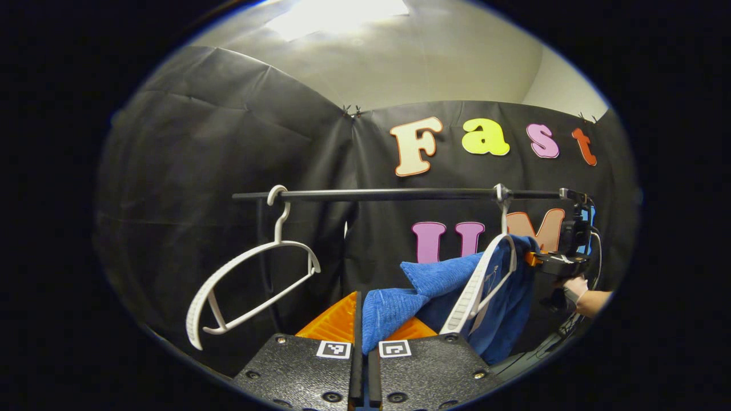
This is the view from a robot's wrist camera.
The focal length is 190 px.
farther from camera (the black rail @ x=400, y=194 vs pixel x=394, y=126): pixel x=394, y=126
depth of pixel x=280, y=276 (mm): 488
pixel x=401, y=95 or pixel x=429, y=244 in front: pixel x=429, y=244
distance to pixel x=478, y=104 minus distance to pixel x=282, y=199 (mm): 420
pixel x=389, y=120 depth estimate (mm): 875
pixel x=389, y=120–the black rail @ x=400, y=194 distance (mm): 840
point-to-point distance pixel x=282, y=199–pixel x=394, y=126 (mm): 830
